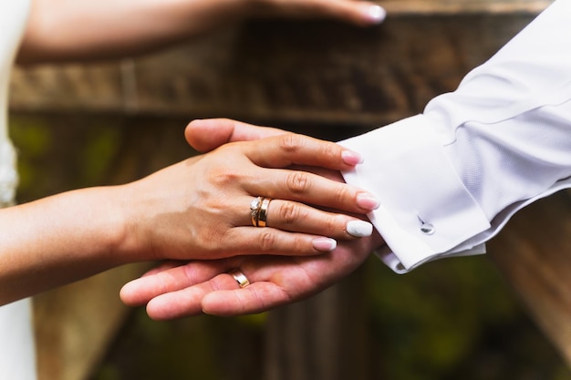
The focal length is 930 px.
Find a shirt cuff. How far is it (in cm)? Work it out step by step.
Position in the image: (416, 193)
Opposite edges: (381, 128), (449, 253)
Size in pixels = √((449 − 381)² + (253 − 128)²) = 142 px
Physical size ≈ 9.5 cm
Depth = focal length × physical size / size in pixels = 930 × 9.5 / 142 = 62.2 cm
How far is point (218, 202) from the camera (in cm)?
61.2
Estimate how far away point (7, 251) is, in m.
0.60
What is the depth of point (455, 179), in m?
0.61
